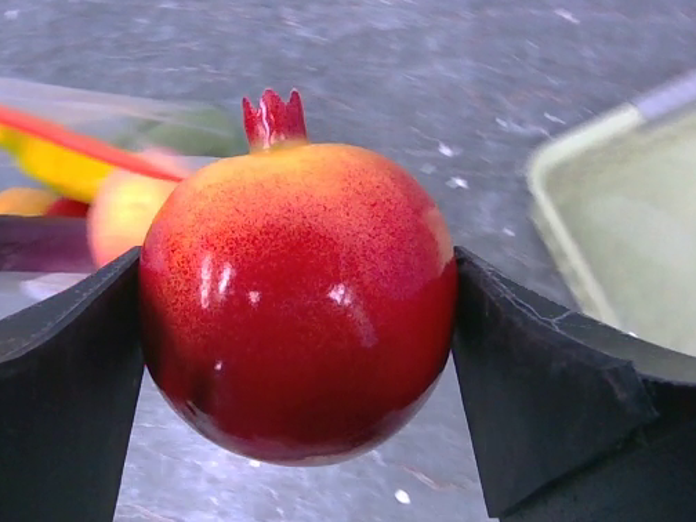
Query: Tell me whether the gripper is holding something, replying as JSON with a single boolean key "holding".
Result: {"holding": true}
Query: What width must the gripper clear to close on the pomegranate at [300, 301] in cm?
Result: 7.1 cm
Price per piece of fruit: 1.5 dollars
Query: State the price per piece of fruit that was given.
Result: The price given is 1.5 dollars per piece of fruit.
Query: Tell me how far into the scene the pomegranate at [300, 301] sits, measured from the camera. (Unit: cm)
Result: 10.2 cm
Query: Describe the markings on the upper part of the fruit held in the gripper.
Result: It has fine dark red speckles over a yellowish-orange and red skin.
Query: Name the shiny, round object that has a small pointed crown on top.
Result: It is a pomegranate, possibly an artificial one.
